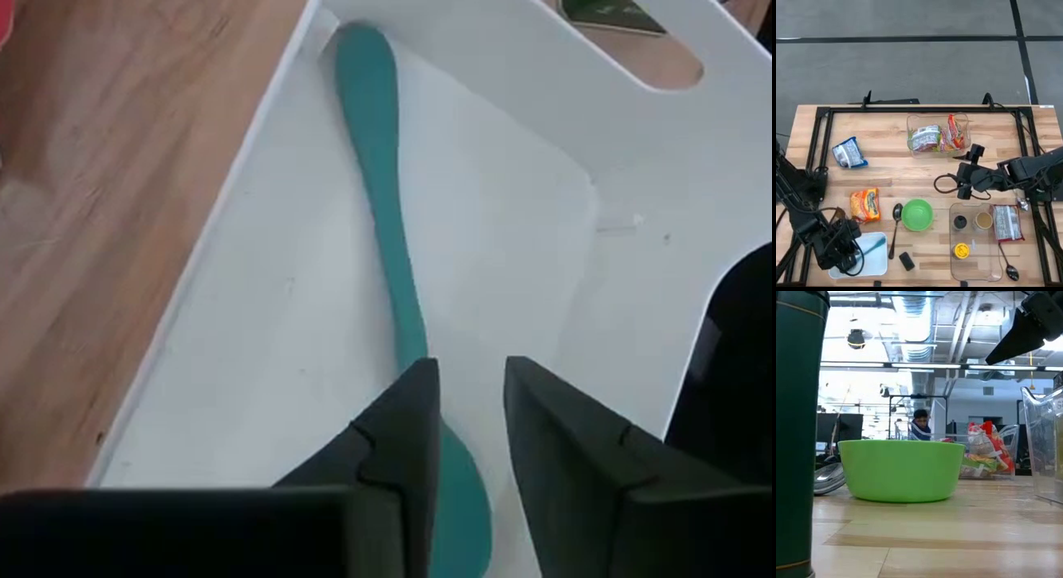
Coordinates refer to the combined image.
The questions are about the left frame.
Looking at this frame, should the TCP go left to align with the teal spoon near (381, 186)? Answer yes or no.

yes

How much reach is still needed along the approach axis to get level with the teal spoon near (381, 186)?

7.6 cm from the fingertips.

